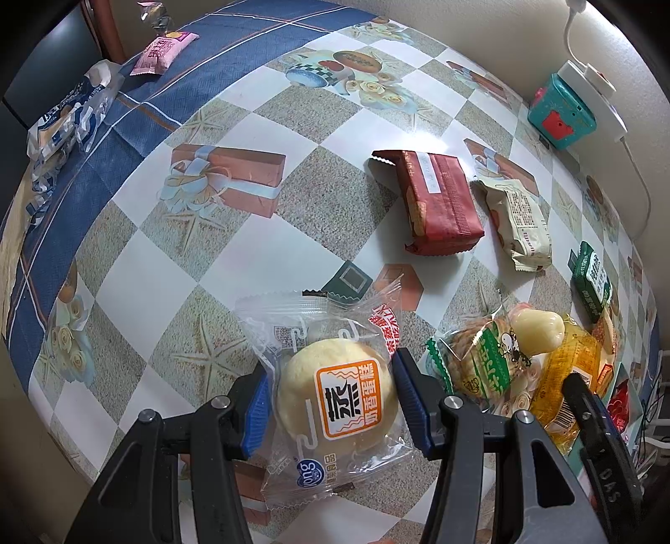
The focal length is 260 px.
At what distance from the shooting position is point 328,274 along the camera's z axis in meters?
0.146

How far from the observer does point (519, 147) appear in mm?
196

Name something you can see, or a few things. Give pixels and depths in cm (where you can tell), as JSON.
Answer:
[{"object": "dark red packet", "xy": [440, 201], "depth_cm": 13.5}, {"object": "cream packet", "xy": [519, 222], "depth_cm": 15.3}, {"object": "pink packet", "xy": [163, 52]}, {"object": "clear-wrapped steamed cake", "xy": [335, 398]}]

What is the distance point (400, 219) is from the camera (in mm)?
158

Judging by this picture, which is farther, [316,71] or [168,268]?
[316,71]

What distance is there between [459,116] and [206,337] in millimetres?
284

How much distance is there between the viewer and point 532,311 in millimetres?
144

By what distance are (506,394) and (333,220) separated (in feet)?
0.575

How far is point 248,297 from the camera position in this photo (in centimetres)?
13.8

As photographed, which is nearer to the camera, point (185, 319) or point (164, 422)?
point (164, 422)

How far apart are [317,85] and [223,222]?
15.0 cm

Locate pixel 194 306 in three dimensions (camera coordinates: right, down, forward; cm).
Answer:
(-8.1, 1.1, 13.3)

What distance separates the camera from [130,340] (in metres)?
0.123

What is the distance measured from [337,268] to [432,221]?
0.061 meters

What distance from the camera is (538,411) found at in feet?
0.422

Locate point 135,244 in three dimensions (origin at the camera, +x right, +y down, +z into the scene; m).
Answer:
(-0.134, -0.029, 0.133)

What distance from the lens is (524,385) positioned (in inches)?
5.89

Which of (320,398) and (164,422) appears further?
(320,398)
